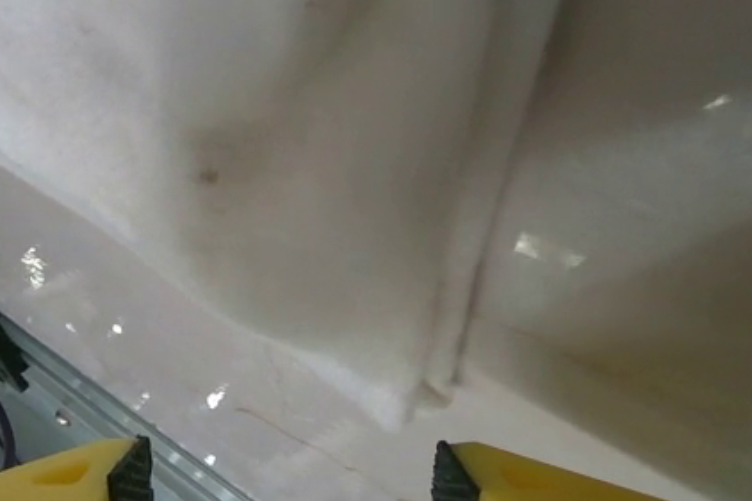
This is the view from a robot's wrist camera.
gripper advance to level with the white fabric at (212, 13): 0.017 metres
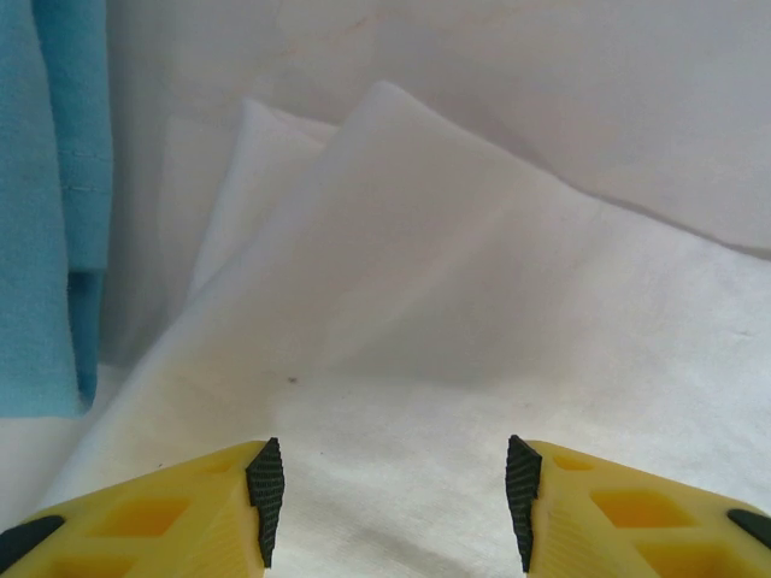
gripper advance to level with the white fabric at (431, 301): 0.029 metres
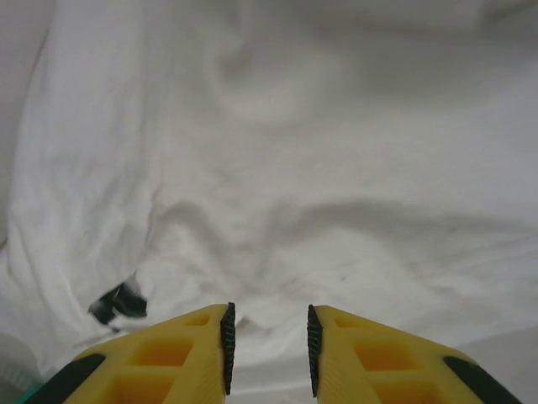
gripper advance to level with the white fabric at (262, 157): 0.076 metres
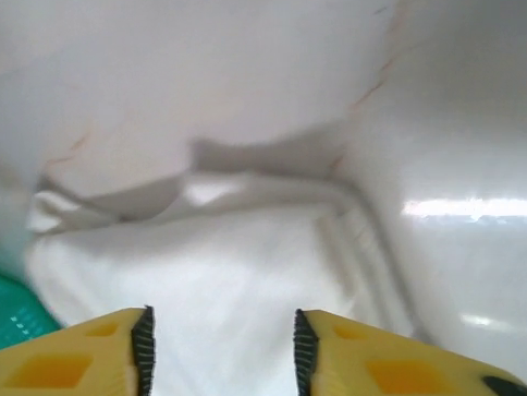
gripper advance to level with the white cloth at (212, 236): 0.065 metres
